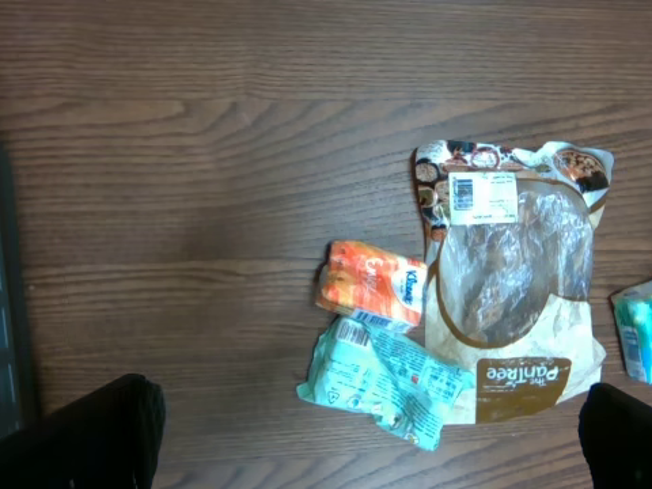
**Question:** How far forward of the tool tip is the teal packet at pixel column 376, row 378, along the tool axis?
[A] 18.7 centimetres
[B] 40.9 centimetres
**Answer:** [A] 18.7 centimetres

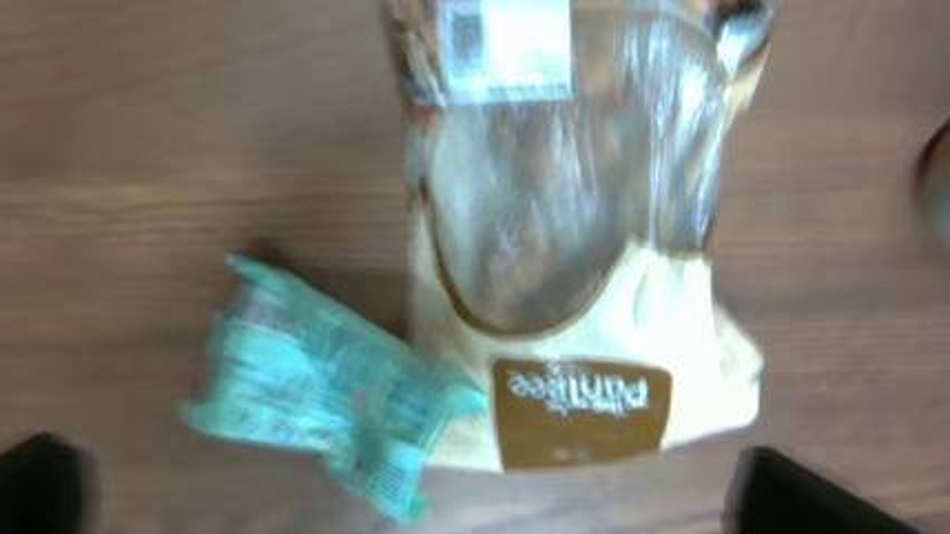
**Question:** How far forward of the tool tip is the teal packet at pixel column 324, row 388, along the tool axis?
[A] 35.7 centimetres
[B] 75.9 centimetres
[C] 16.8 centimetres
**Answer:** [C] 16.8 centimetres

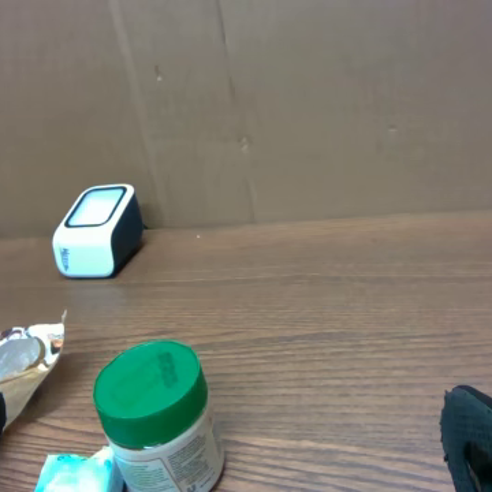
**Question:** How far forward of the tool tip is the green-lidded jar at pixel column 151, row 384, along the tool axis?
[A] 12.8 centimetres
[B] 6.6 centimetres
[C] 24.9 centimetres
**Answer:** [A] 12.8 centimetres

